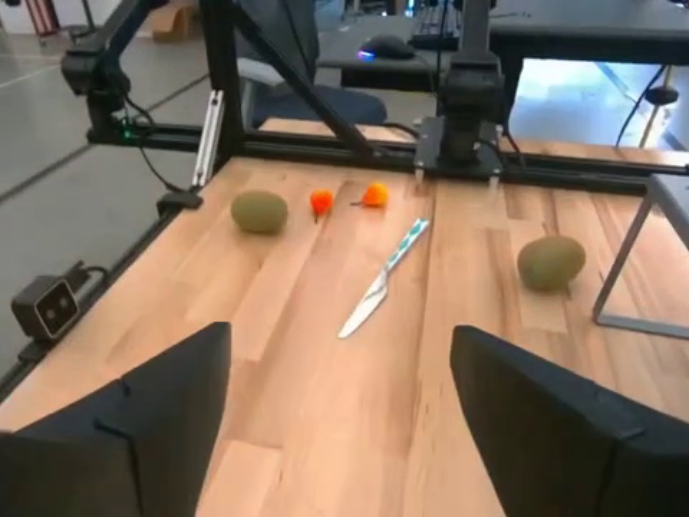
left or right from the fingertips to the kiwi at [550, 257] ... right
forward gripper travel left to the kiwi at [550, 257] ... 346 mm
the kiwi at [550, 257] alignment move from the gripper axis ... 237 mm right / 106 mm down
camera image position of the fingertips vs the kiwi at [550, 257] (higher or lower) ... lower
